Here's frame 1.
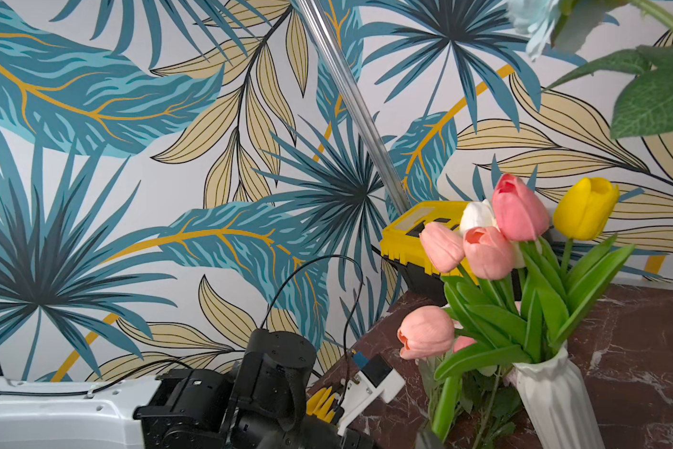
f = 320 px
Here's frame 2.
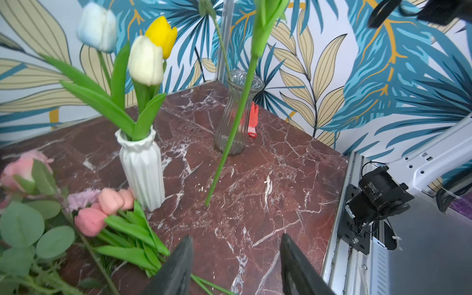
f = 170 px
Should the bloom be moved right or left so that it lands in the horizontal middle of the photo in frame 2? Right.
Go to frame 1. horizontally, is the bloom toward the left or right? Right.
